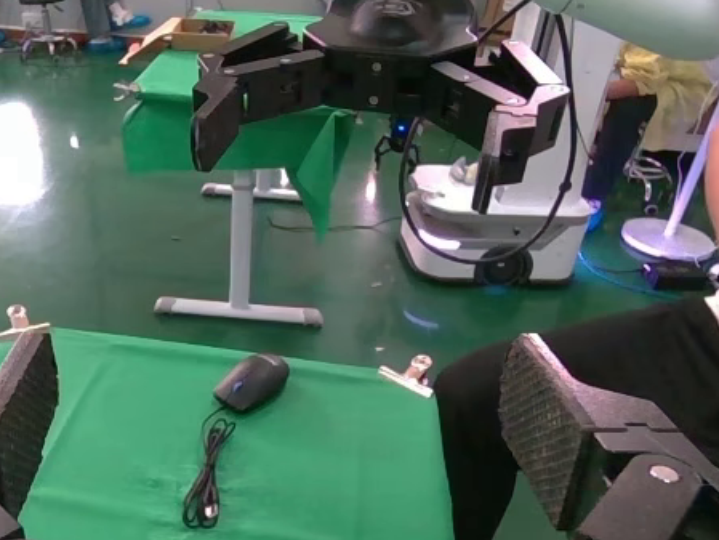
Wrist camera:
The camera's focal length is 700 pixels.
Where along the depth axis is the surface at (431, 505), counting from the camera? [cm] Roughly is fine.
It's 79 cm away.
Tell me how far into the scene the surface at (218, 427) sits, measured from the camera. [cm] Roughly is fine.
The surface at (218, 427) sits about 84 cm away.
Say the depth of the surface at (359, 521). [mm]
Approximately 756 mm.
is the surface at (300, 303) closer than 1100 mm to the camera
No
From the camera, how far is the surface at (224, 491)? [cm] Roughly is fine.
About 76 cm from the camera.
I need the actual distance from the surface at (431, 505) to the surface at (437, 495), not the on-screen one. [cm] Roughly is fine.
Around 2 cm.
